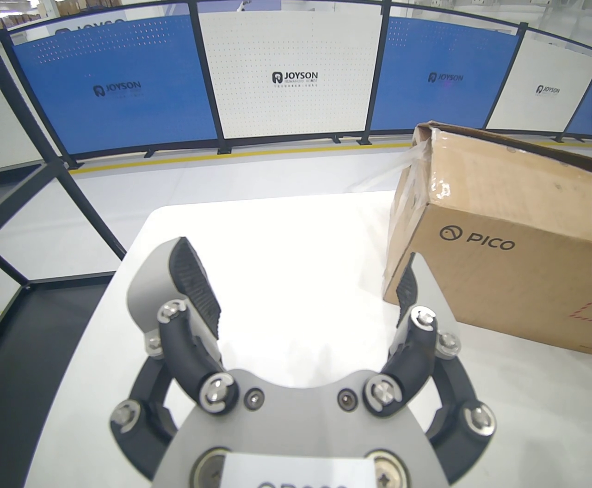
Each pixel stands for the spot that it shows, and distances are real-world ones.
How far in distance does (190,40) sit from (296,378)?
234.3 centimetres

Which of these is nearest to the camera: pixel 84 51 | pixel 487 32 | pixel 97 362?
pixel 97 362

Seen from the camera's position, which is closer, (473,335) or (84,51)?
(473,335)

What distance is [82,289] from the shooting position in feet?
1.97

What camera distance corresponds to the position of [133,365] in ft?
0.82

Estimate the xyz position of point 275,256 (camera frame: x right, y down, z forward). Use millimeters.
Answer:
(-43, 20, 371)

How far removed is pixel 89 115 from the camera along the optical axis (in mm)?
1783

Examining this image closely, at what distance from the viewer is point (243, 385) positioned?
6.2cm

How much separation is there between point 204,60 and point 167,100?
47.2cm

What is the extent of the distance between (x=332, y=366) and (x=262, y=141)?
94.01 inches

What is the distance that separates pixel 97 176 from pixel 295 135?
6.275 ft

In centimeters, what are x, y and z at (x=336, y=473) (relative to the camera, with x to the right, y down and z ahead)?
(0.8, 5.3, 4.8)

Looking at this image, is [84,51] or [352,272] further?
[84,51]

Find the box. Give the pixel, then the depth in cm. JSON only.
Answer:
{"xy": [499, 240], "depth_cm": 18.9}

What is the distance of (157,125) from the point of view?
77.67 inches

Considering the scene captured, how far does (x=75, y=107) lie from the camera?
1.71 m

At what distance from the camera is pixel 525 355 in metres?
0.25

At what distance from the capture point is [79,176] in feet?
6.30
